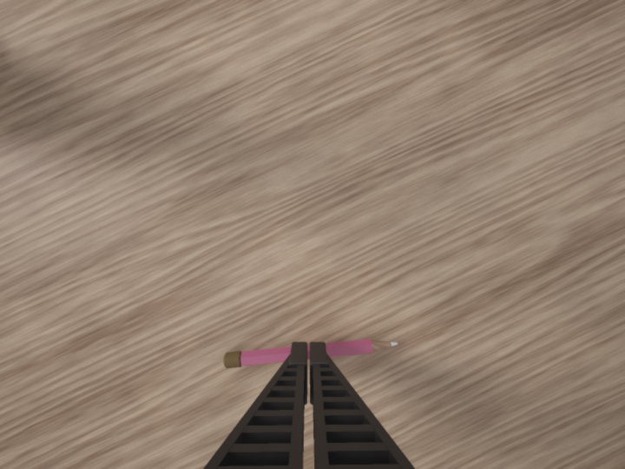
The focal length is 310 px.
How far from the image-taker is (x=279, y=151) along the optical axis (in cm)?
17.2

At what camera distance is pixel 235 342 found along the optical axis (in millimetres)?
173

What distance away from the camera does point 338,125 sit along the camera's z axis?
0.172 metres

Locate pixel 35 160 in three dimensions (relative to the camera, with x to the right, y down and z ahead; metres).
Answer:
(-0.152, -0.041, 0.170)

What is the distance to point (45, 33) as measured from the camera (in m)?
0.169

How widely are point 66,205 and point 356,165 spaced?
6.37 inches

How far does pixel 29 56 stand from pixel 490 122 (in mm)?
257

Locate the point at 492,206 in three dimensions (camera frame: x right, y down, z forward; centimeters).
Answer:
(10.2, -1.6, 17.5)

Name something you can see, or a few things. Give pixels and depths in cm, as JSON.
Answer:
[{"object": "pencil", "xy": [283, 352], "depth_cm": 16.7}]

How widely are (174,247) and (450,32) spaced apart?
19.4 centimetres

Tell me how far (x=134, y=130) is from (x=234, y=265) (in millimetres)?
92

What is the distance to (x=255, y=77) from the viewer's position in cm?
17.1

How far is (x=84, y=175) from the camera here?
17.0 centimetres

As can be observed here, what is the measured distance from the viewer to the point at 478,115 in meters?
0.174

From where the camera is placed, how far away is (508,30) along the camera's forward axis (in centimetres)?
17.3
